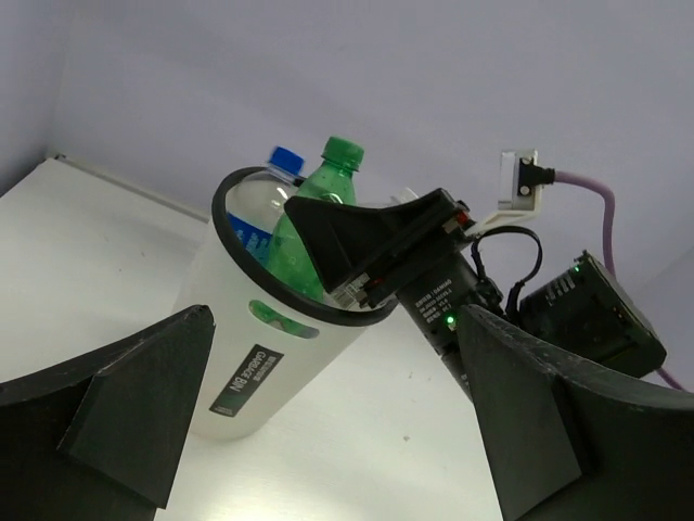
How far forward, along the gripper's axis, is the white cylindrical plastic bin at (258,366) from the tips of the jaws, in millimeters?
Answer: Roughly 88 millimeters ahead of the tips.
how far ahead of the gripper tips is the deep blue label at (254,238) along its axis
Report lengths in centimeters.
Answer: It's 17.4 centimeters.
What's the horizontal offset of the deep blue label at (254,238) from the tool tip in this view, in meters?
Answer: Roughly 0.078 meters to the left.
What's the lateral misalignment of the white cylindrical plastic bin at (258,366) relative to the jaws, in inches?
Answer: Estimate: 3.0 inches to the left.
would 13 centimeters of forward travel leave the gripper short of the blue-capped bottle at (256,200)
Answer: yes
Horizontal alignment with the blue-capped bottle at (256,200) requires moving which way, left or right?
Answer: The answer is left.
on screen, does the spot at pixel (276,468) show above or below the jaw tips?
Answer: The spot at pixel (276,468) appears below the jaw tips in the picture.
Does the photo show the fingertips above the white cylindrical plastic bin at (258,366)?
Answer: Yes.
